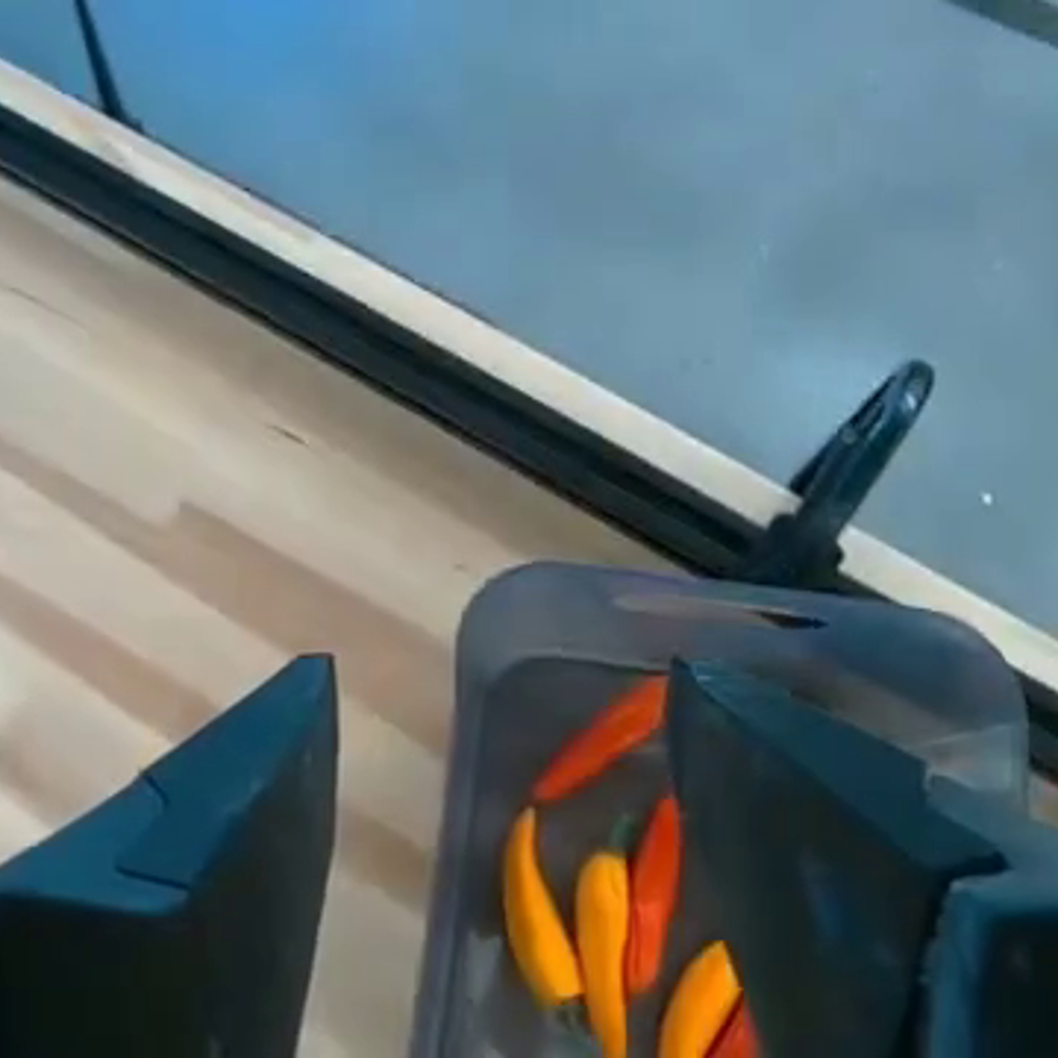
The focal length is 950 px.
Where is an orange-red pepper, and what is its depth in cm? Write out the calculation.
Pixel: (659, 850)
Opposite edges: (642, 992), (664, 794)
Size in pixels = √((664 - 642)² + (992 - 794)²) = 199 px
Real size ≈ 5.7 cm
Depth = focal length · real size / size in pixels = 950 · 5.7 / 199 = 27.2 cm
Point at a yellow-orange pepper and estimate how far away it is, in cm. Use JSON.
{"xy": [536, 927], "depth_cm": 27.9}
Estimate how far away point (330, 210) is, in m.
1.395
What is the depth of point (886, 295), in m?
1.327
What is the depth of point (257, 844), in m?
0.069
